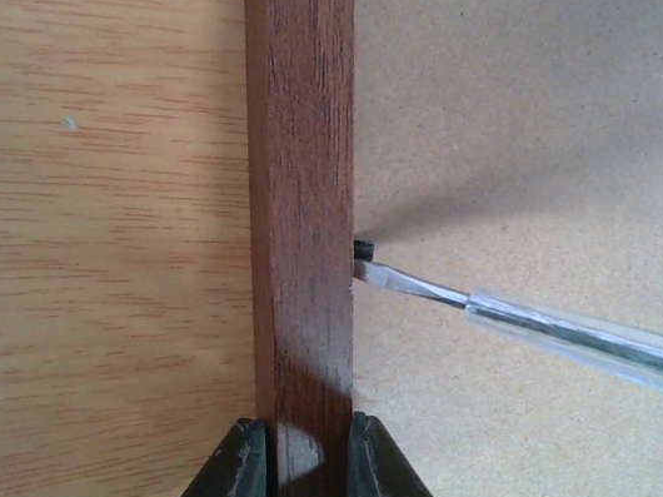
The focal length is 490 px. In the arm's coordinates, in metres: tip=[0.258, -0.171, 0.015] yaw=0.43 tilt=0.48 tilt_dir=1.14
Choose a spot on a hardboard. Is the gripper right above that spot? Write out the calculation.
Hardboard: pixel (532, 137)
Going straight down, the gripper lands at: (308, 445)
Gap right in the image ≈ 0.053 m
Gap up in the image ≈ 0.061 m
Image right, in the arm's axes = (cos(yaw), sin(yaw)) = (cos(0.43), sin(0.43)) = (0.909, 0.417)
Image up, in the arm's axes = (-sin(yaw), cos(yaw)) = (-0.417, 0.909)
Move = gap right * image right + gap up * image up = 0.053 * (0.909, 0.417) + 0.061 * (-0.417, 0.909) = (0.023, 0.078) m
Target = tip + move = (0.258, -0.171) + (0.023, 0.078) = (0.281, -0.093) m
Distance to move = sqrt(0.023^2 + 0.078^2) = 0.081 m
Lined up (within 0.02 m)? 0.081 >= 0.02, so no
